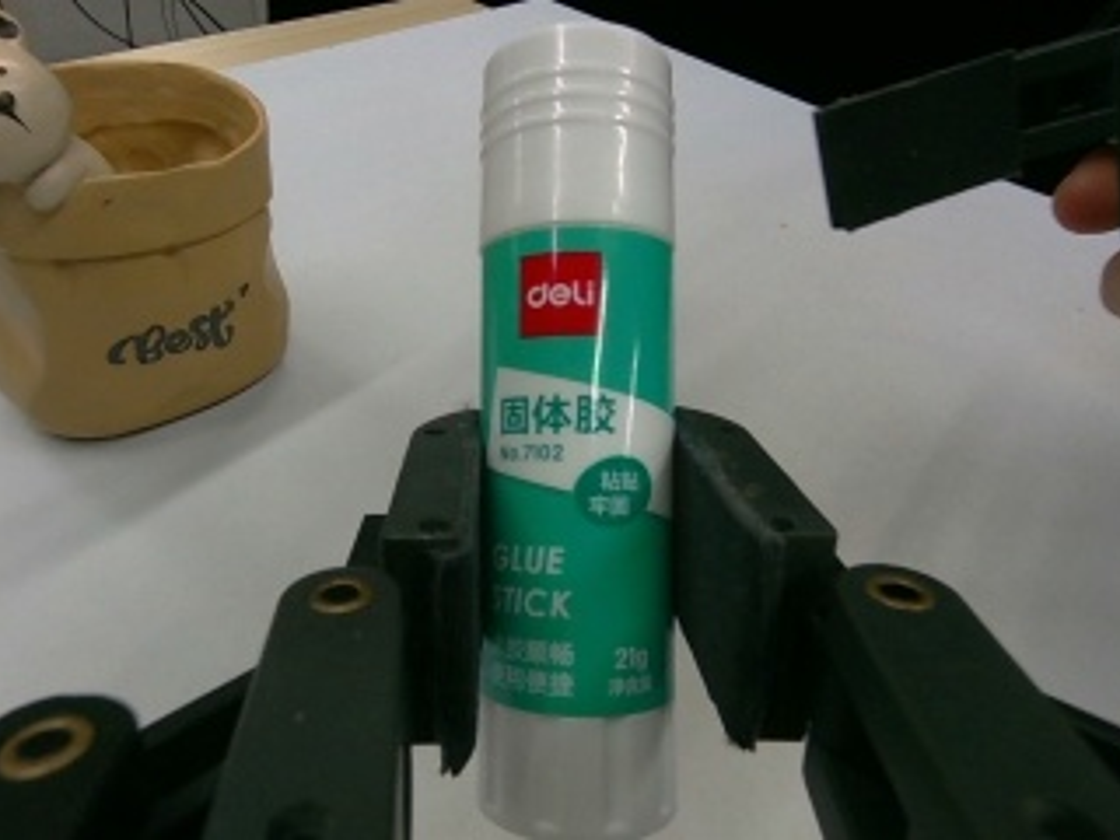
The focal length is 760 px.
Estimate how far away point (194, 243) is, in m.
0.186
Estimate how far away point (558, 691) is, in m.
0.079
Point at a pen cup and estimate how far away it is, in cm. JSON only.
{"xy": [131, 299], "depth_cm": 18.5}
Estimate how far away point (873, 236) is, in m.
0.356
